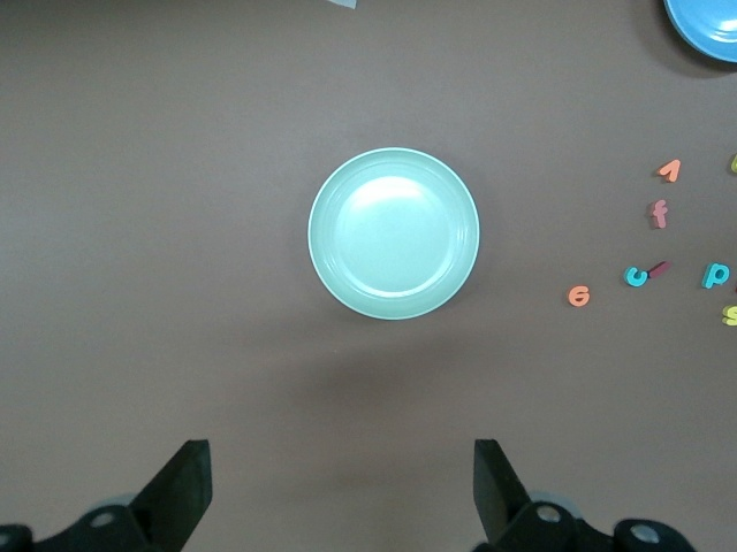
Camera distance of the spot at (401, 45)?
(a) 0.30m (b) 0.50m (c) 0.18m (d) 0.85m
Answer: (b) 0.50m
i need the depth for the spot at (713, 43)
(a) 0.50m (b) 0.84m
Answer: (a) 0.50m
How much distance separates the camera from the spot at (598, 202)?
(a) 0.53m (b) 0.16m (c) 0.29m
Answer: (a) 0.53m
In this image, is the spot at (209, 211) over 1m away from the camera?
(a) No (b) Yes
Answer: (a) No
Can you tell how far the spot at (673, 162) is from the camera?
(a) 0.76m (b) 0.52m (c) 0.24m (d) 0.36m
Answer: (b) 0.52m
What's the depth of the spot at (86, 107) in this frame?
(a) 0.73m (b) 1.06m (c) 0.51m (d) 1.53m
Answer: (c) 0.51m
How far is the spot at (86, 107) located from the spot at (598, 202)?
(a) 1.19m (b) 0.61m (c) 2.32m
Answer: (b) 0.61m
